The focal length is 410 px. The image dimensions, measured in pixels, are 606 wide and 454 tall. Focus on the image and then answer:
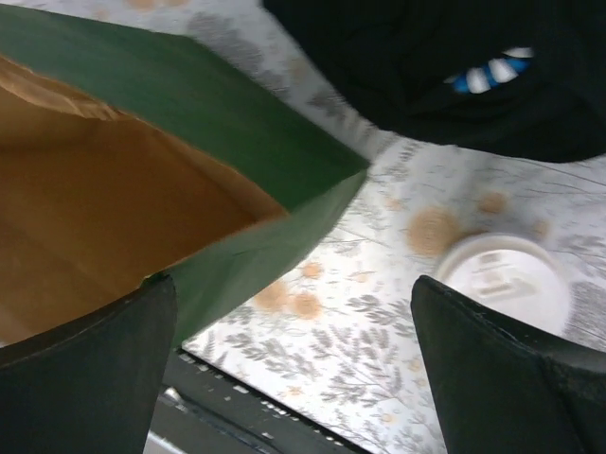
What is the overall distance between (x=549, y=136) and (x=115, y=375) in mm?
324

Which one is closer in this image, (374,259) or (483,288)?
(483,288)

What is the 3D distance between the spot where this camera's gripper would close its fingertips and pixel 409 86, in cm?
19.7

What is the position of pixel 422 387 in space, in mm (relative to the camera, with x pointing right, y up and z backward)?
(116, -156, -397)

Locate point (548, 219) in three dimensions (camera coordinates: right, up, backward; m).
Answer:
(0.205, 0.006, -0.344)

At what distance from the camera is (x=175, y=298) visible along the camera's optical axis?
14.4 cm

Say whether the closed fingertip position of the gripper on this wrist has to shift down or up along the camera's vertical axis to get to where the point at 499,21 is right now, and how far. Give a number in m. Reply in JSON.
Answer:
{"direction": "up", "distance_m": 0.136}

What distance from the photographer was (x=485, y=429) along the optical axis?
91 millimetres

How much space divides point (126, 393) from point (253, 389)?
37.0 cm

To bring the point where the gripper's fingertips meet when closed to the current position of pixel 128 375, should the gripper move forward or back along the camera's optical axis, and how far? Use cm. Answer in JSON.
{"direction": "back", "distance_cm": 4.5}

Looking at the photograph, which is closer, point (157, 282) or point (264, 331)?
point (157, 282)

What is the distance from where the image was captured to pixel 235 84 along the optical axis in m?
0.328

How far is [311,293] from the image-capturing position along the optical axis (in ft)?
1.343

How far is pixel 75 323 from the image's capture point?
0.318 ft

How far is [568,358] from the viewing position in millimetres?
72

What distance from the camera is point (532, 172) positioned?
0.341 meters

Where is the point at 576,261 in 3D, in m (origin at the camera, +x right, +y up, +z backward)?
(0.229, -0.029, -0.344)

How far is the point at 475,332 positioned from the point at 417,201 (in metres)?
0.283

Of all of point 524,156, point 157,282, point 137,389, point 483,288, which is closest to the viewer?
point 137,389

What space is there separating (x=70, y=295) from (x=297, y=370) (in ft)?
0.938

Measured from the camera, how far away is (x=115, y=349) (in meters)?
0.097

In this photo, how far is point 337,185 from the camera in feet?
0.875

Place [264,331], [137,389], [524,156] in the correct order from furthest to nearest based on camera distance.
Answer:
[264,331] > [524,156] > [137,389]

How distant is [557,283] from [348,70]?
0.694 ft

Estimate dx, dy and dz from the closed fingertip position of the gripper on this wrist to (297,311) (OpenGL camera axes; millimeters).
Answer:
(-2, -66, -268)

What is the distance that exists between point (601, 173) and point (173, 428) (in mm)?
509

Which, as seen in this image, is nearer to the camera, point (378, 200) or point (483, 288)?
point (483, 288)
